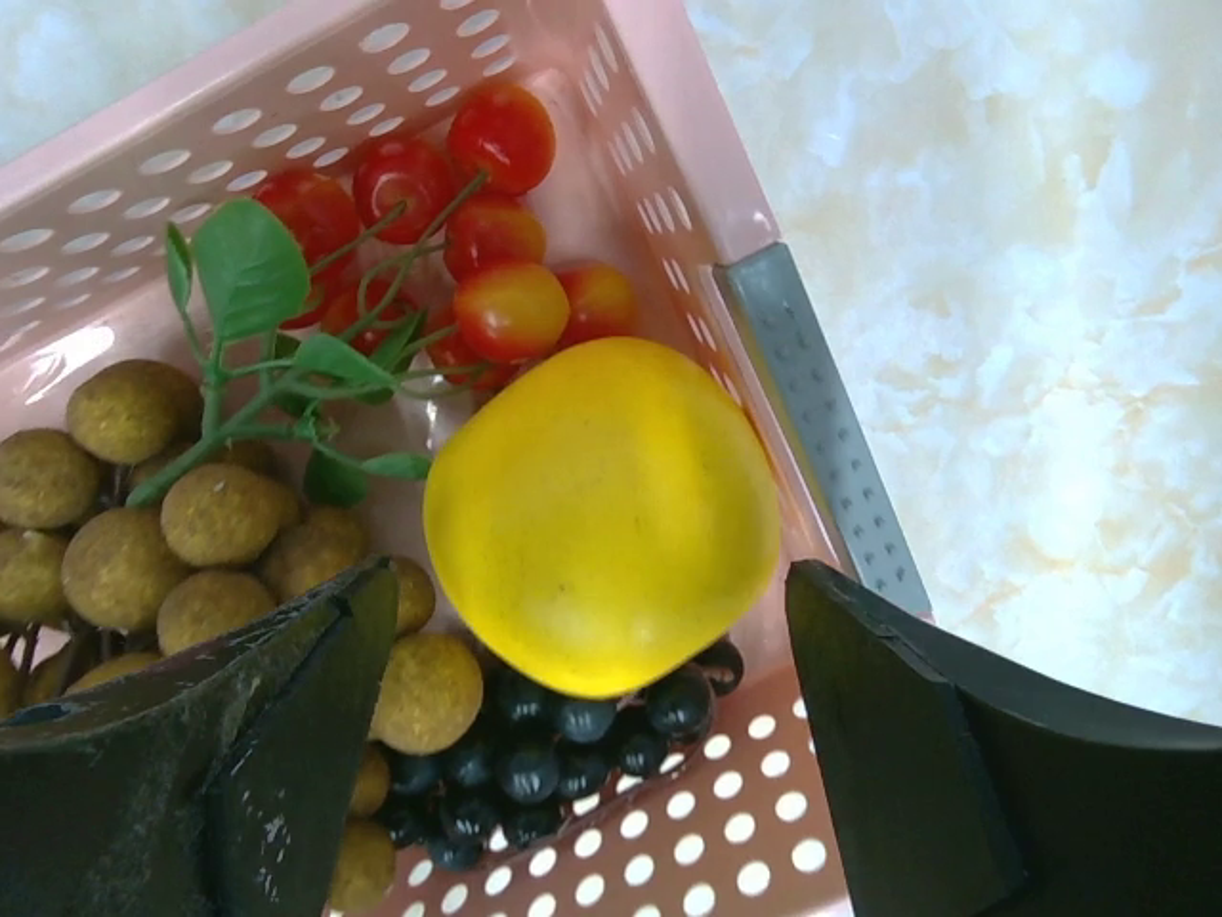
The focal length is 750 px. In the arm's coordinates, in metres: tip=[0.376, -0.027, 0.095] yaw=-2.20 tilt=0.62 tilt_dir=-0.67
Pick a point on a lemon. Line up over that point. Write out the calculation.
Lemon: pixel (604, 512)
Where the gripper would land: (592, 566)
Offset right in the picture ≈ 0.002 m
Offset up in the picture ≈ 0.011 m
Picture right, in the arm's axes = (cos(yaw), sin(yaw)) = (cos(-2.20), sin(-2.20)) = (-0.589, -0.808)
Picture up, in the arm's axes = (-sin(yaw), cos(yaw)) = (0.808, -0.589)
Move = offset right · picture right + offset up · picture up = 0.002 · (-0.589, -0.808) + 0.011 · (0.808, -0.589) = (0.008, -0.008) m
Target = tip + move = (0.376, -0.027) + (0.008, -0.008) = (0.384, -0.035) m
Length of the move = √(0.008² + (-0.008)²) = 0.011 m
Lined up to begin with (within 0.02 m)? 0.011 < 0.02, so yes
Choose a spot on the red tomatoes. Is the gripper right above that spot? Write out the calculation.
Red tomatoes: pixel (501, 249)
Where the gripper would land: (592, 566)
Offset right in the picture ≈ -0.021 m
Offset up in the picture ≈ 0.061 m
Picture right, in the arm's axes = (cos(yaw), sin(yaw)) = (cos(-2.20), sin(-2.20)) = (-0.589, -0.808)
Picture up, in the arm's axes = (-sin(yaw), cos(yaw)) = (0.808, -0.589)
Move = offset right · picture right + offset up · picture up = -0.021 · (-0.589, -0.808) + 0.061 · (0.808, -0.589) = (0.062, -0.019) m
Target = tip + move = (0.376, -0.027) + (0.062, -0.019) = (0.438, -0.046) m
Length of the move = √(0.062² + (-0.019)²) = 0.065 m
Lined up (within 0.02 m)? 0.065 ≥ 0.02, so no
